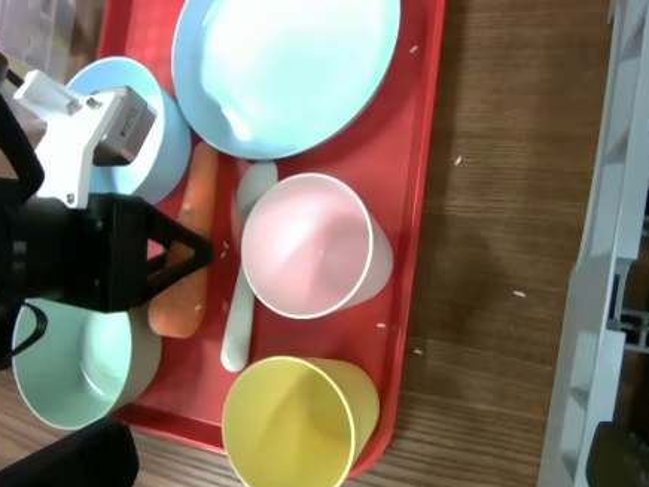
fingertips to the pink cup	23.2 cm
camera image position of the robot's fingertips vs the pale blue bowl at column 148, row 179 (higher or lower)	Lower
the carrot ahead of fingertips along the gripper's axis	21.5 cm
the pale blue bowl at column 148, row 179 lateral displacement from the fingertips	Left: 15.4 cm
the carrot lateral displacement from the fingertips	Left: 12.4 cm
